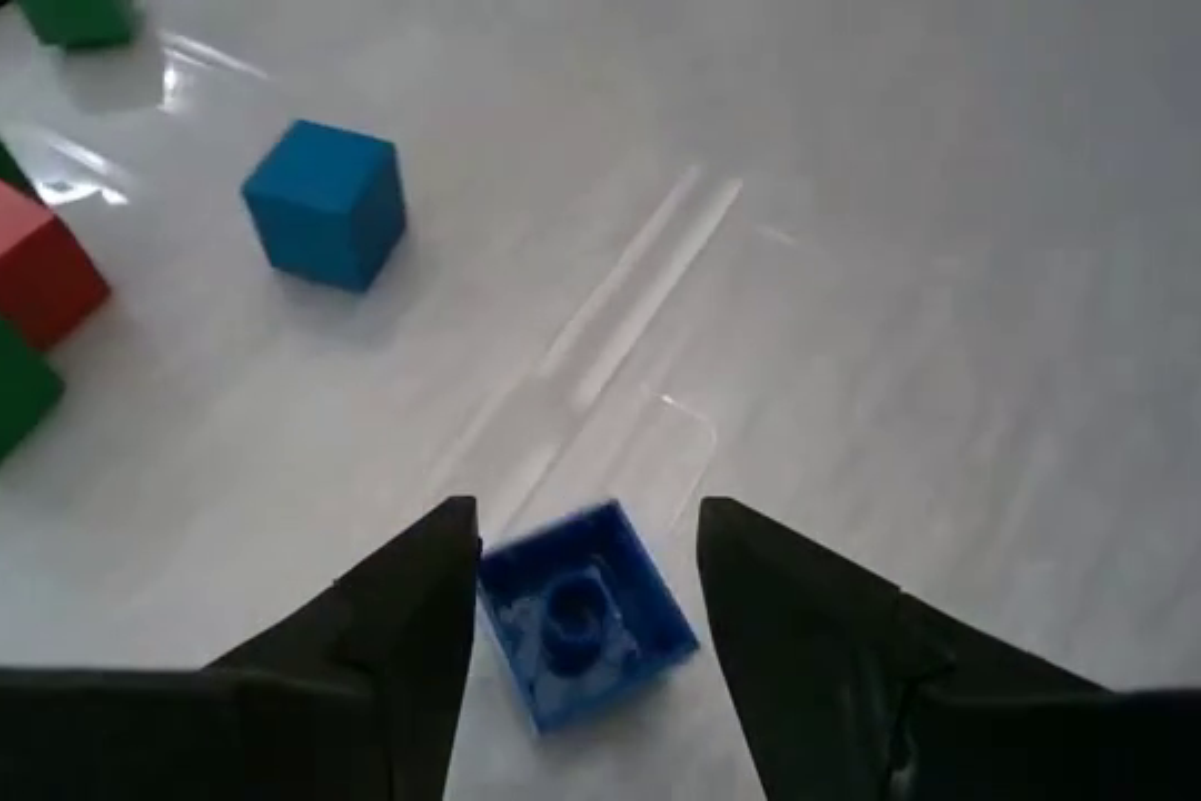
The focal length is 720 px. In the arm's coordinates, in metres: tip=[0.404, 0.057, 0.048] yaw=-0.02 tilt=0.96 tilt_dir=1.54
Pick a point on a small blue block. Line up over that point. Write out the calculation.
Small blue block: at (581, 617)
Spot straight below the gripper: (552, 616)
Offset right in the image ≈ 0.007 m
Offset up in the image ≈ 0.001 m
Image right, in the arm's axes = (cos(yaw), sin(yaw)) = (cos(-0.02), sin(-0.02)) = (1.000, -0.020)
Image up, in the arm's axes = (-sin(yaw), cos(yaw)) = (0.020, 1.000)
Move = offset right * image right + offset up * image up = 0.007 * (1.000, -0.020) + 0.001 * (0.020, 1.000) = (0.007, 0.001) m
New position = tip + move = (0.404, 0.057) + (0.007, 0.001) = (0.411, 0.058) m
Distance to move = sqrt(0.007^2 + 0.001^2) = 0.007 m
Lined up already (within 0.02 m)? 0.007 < 0.02, so yes
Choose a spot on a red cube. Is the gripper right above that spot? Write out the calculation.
Red cube: at (7, 250)
Spot straight below the gripper: (552, 616)
Offset right in the image ≈ -0.128 m
Offset up in the image ≈ 0.081 m
Image right, in the arm's axes = (cos(yaw), sin(yaw)) = (cos(-0.02), sin(-0.02)) = (1.000, -0.020)
Image up, in the arm's axes = (-sin(yaw), cos(yaw)) = (0.020, 1.000)
Move = offset right * image right + offset up * image up = -0.128 * (1.000, -0.020) + 0.081 * (0.020, 1.000) = (-0.126, 0.084) m
New position = tip + move = (0.404, 0.057) + (-0.126, 0.084) = (0.278, 0.141) m
Distance to move = sqrt((-0.126)^2 + 0.084^2) = 0.151 m
Lined up (within 0.02 m)? 0.151 >= 0.02, so no
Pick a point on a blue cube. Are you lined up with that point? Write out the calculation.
Blue cube: at (321, 203)
Spot straight below the gripper: (552, 616)
Offset right in the image ≈ -0.053 m
Offset up in the image ≈ 0.094 m
Image right, in the arm's axes = (cos(yaw), sin(yaw)) = (cos(-0.02), sin(-0.02)) = (1.000, -0.020)
Image up, in the arm's axes = (-sin(yaw), cos(yaw)) = (0.020, 1.000)
Move = offset right * image right + offset up * image up = -0.053 * (1.000, -0.020) + 0.094 * (0.020, 1.000) = (-0.051, 0.095) m
New position = tip + move = (0.404, 0.057) + (-0.051, 0.095) = (0.353, 0.152) m
Distance to move = sqrt((-0.051)^2 + 0.095^2) = 0.108 m
Lined up (within 0.02 m)? 0.108 >= 0.02, so no
